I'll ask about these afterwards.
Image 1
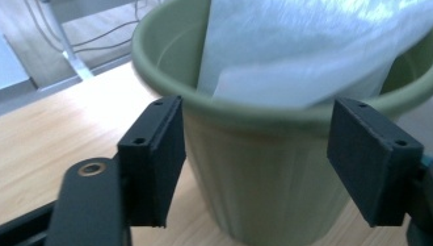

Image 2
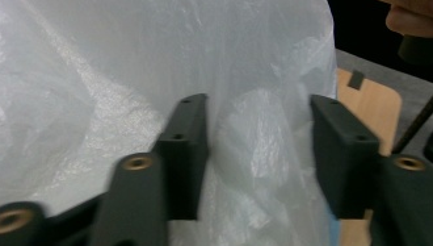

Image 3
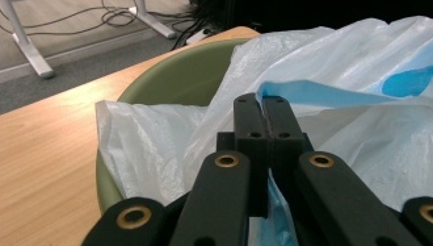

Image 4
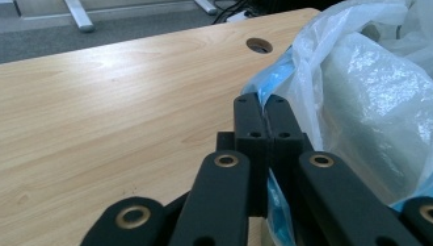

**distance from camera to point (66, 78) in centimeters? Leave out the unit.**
37.8

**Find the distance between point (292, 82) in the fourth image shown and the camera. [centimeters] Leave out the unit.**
12.7

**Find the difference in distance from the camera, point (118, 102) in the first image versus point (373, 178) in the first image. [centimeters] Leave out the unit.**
41.3

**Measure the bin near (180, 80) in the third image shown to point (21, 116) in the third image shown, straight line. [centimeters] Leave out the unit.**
34.7

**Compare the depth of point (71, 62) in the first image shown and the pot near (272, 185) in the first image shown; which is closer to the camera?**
pot near (272, 185) in the first image shown

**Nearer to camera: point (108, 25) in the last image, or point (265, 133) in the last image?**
point (265, 133) in the last image

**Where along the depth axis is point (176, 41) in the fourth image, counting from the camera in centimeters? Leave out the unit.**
47.4

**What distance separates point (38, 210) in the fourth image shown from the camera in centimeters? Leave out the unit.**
26.1

